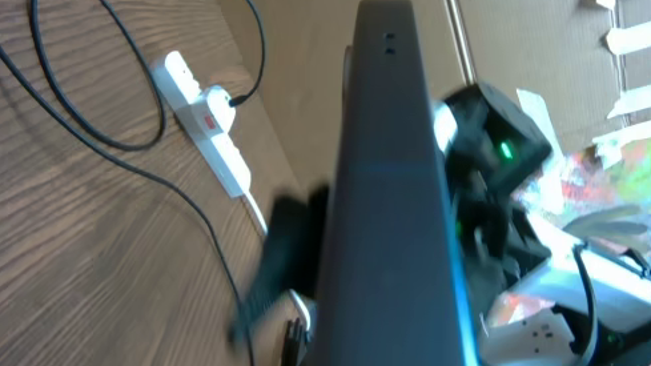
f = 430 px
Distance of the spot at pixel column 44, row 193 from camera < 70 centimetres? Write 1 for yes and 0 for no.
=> 1
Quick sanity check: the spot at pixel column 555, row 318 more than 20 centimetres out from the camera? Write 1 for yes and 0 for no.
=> 1
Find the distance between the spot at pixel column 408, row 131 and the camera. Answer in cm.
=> 7.6
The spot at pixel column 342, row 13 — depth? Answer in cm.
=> 88.5
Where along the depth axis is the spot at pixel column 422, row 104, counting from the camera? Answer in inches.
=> 3.2
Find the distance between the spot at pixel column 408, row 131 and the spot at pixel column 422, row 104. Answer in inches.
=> 0.4
